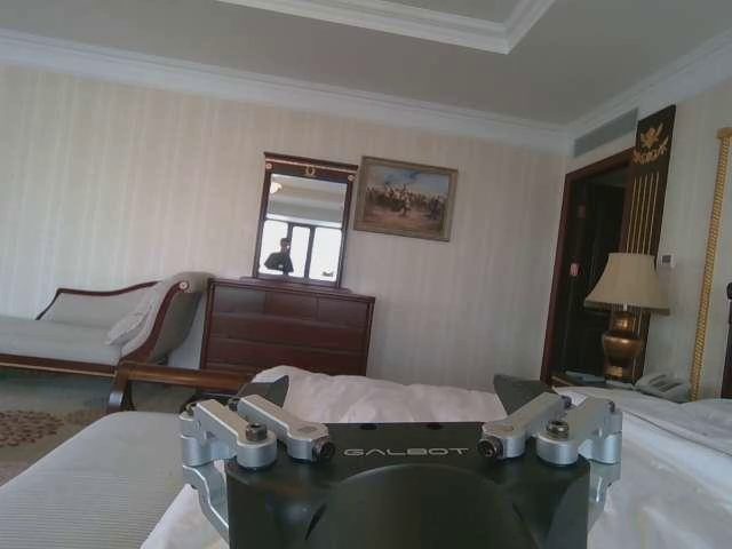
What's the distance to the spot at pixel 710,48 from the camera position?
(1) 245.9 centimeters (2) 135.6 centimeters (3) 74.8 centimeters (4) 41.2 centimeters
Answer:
(1) 245.9 centimeters
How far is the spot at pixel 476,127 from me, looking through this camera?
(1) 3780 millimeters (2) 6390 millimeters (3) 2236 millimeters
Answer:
(1) 3780 millimeters
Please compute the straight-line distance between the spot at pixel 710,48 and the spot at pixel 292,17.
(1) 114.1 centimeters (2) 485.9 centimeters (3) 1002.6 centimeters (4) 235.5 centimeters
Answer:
(4) 235.5 centimeters
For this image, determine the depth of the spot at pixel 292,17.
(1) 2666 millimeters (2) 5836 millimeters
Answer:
(1) 2666 millimeters
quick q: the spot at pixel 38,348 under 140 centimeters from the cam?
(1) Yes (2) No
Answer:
(2) No
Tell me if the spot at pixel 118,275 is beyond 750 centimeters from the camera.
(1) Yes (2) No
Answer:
(2) No
